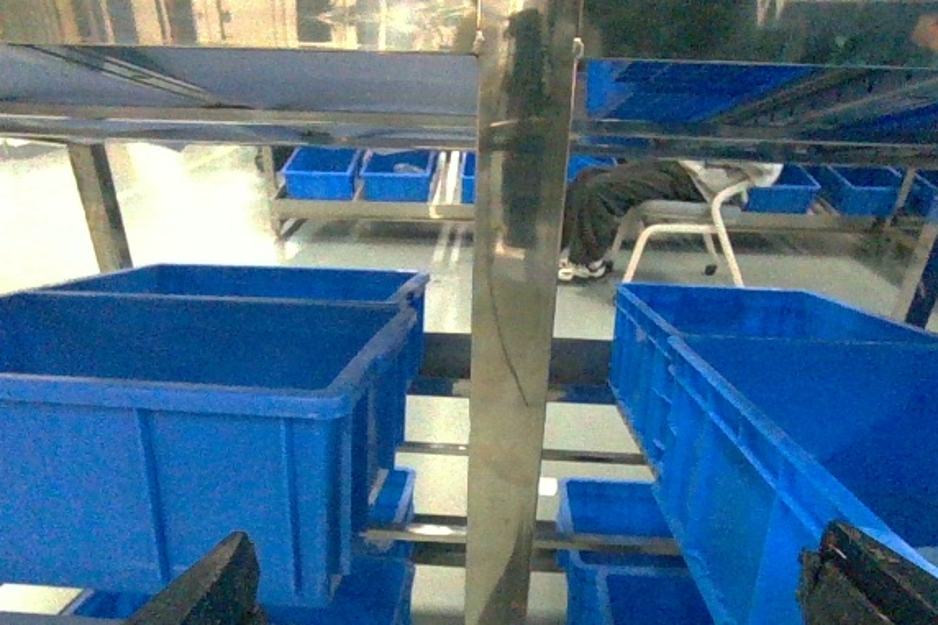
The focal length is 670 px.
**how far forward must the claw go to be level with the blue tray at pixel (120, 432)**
approximately 30.0 cm

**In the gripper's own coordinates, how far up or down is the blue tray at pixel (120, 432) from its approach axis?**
17.1 cm down

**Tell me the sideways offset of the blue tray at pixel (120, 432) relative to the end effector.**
24.8 cm left

